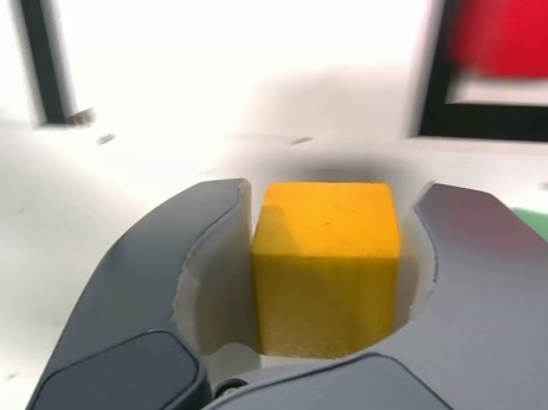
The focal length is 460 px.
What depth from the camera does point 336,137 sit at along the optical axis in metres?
0.231

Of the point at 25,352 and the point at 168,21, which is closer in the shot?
the point at 168,21

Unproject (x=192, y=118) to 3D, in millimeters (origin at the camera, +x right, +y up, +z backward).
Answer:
(-41, 43, -231)

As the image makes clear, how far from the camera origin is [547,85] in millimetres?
215

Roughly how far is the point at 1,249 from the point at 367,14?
24.8 centimetres

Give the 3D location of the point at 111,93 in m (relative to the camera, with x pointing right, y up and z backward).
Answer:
(-0.081, 0.055, -0.228)

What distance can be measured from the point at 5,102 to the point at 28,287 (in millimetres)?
123

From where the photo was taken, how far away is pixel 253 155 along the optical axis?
9.39 inches

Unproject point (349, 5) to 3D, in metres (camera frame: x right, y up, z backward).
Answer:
(0.032, 0.086, -0.205)

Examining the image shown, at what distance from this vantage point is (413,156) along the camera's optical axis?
0.234 meters

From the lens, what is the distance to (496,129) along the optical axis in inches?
8.85

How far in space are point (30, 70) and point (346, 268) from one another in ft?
0.638

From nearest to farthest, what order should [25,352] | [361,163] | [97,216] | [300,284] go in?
[300,284], [361,163], [97,216], [25,352]

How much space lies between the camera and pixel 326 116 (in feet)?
0.744

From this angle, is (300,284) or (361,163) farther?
(361,163)

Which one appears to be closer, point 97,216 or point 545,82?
point 545,82

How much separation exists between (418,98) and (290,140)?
0.205ft

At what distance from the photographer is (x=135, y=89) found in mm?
226

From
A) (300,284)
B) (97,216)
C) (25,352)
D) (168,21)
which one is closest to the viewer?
(300,284)

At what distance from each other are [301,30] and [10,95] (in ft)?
0.494

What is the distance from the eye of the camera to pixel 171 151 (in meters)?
0.240

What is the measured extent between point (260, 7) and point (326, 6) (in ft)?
0.093

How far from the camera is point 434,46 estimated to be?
0.210m
